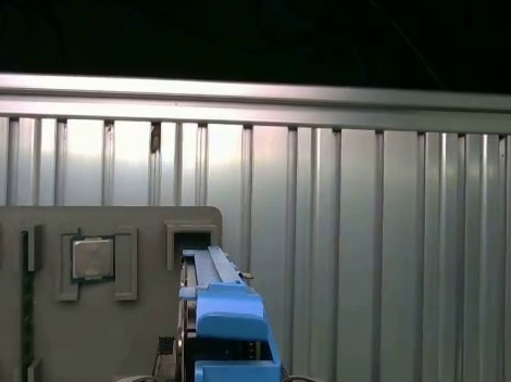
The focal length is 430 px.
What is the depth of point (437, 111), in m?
0.390
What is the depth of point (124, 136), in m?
0.369
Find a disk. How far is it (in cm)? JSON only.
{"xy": [221, 341], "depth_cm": 11.6}
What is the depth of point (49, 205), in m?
0.353
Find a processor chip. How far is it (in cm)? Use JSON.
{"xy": [94, 258], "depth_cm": 34.7}
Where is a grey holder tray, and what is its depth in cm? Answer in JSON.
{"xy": [8, 232], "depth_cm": 34.8}
